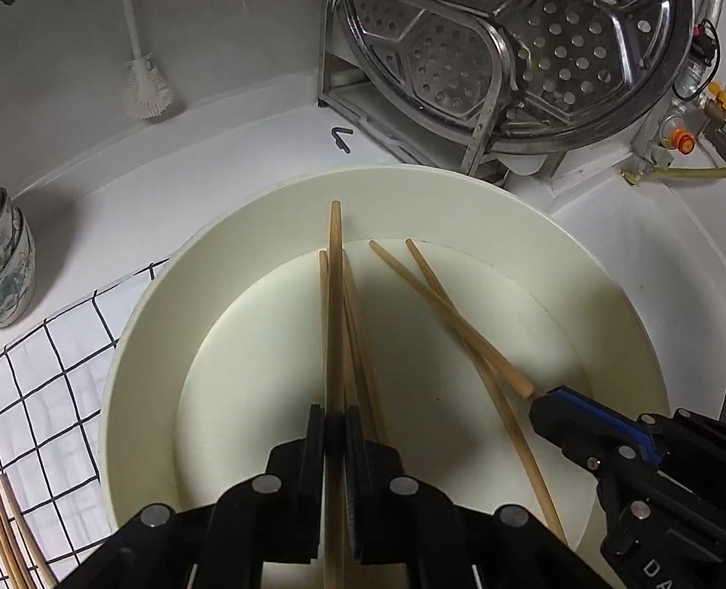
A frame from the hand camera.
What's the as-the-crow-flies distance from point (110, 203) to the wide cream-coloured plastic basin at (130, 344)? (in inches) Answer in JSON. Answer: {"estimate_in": 9.0}
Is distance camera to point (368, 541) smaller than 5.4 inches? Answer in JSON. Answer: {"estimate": true}
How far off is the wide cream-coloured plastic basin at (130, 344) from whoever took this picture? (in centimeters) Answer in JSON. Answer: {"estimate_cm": 12.6}
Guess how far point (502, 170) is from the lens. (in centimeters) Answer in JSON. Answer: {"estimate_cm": 30.7}
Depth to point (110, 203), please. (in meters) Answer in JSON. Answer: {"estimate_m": 0.268}
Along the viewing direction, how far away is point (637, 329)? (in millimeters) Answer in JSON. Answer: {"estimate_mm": 170}
